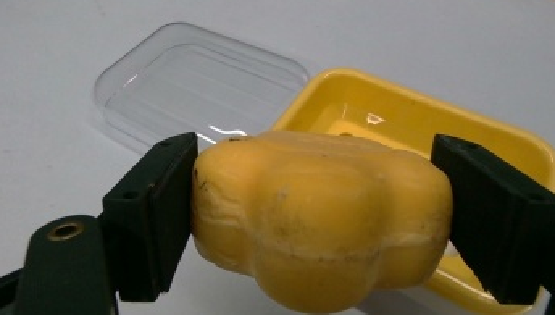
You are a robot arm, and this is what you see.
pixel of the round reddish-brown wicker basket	No round reddish-brown wicker basket in this image.
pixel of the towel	No towel in this image.
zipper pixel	No zipper visible.
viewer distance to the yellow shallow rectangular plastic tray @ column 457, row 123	178 millimetres.
